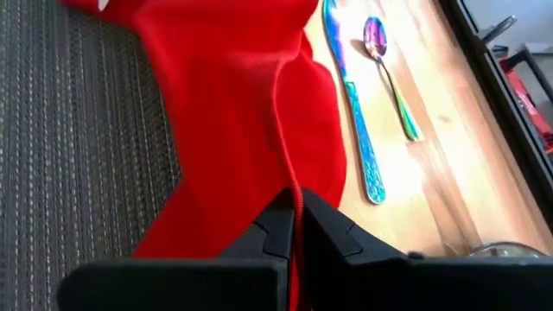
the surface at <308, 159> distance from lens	22 cm
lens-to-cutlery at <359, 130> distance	26 cm
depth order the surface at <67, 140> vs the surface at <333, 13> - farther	the surface at <333, 13>
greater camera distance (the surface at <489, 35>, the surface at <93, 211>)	the surface at <489, 35>
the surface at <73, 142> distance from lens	18 cm
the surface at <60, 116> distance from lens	19 cm
